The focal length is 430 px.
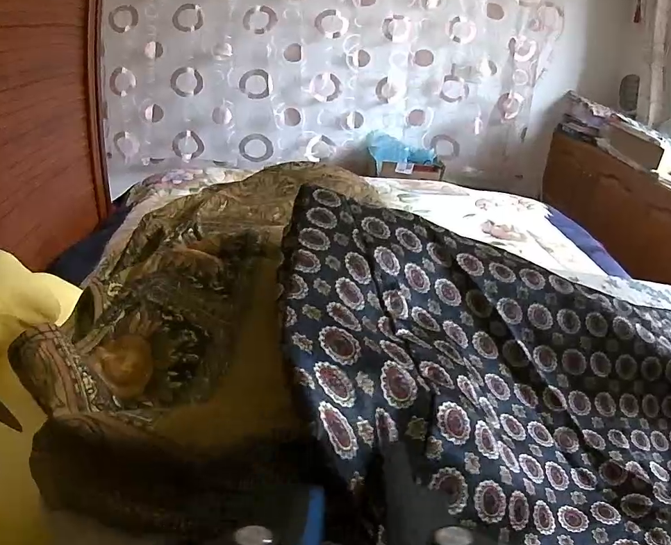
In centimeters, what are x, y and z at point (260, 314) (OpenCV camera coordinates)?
(-3.3, 1.8, 19.0)

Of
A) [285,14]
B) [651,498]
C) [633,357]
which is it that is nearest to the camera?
[651,498]

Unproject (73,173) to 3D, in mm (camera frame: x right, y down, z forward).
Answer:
(-610, -261, 865)

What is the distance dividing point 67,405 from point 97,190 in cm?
107.5

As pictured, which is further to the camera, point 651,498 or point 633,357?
point 633,357

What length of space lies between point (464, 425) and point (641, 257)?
5.911 feet

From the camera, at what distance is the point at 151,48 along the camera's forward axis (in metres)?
1.635

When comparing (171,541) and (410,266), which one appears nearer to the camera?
(171,541)

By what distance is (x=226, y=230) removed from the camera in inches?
10.29

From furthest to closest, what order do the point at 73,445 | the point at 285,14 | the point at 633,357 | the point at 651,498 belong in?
the point at 285,14 > the point at 633,357 > the point at 651,498 > the point at 73,445

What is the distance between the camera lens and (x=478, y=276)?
0.705 feet

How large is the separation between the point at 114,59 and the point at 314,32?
90.1 centimetres

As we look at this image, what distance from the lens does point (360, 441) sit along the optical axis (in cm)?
11.1

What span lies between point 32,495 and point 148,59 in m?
1.922

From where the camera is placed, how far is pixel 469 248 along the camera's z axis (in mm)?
226

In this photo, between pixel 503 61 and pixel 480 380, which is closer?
pixel 480 380

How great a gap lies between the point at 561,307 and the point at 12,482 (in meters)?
0.406

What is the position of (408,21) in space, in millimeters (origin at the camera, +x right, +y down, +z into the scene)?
(309, -1168, 1713)

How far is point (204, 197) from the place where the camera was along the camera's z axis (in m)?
0.307

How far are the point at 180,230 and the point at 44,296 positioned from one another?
22.4cm

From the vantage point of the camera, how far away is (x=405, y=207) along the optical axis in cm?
116.7

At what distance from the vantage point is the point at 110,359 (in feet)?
0.491

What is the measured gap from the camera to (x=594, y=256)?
1.108m
